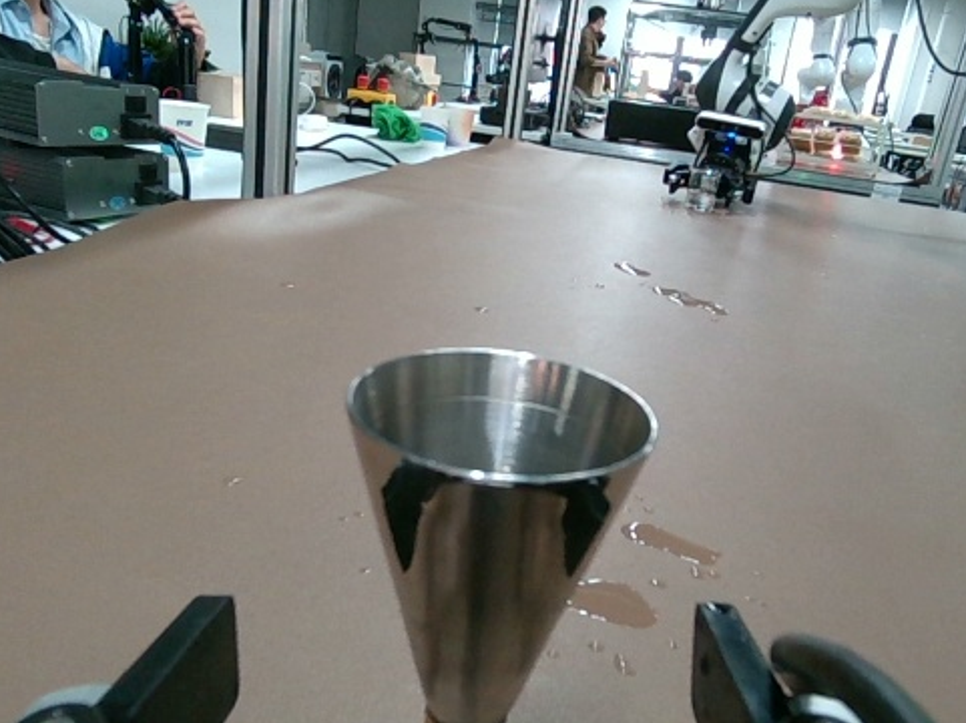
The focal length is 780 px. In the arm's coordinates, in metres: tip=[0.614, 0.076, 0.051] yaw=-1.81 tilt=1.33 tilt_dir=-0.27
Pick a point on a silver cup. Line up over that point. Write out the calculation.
Silver cup: pixel (501, 458)
Where the gripper would land: (465, 642)
Error right in the image ≈ 0.003 m
Error up in the image ≈ -0.011 m (as if seen from straight overhead; perspective puts the point's pixel above the landing spot)
Image right, in the arm's axes = (cos(yaw), sin(yaw)) = (cos(-1.81), sin(-1.81)) = (-0.237, -0.972)
Image up, in the arm's axes = (-sin(yaw), cos(yaw)) = (0.972, -0.237)
Move = error right * image right + error up * image up = 0.003 * (-0.237, -0.972) + (-0.011) * (0.972, -0.237) = (-0.011, 0.000) m
New position = tip + move = (0.614, 0.076) + (-0.011, 0.000) = (0.603, 0.076) m
Distance to move = sqrt((-0.011)^2 + 0.000^2) = 0.011 m
Lined up before the move (within 0.02 m)? 0.011 < 0.02, so yes
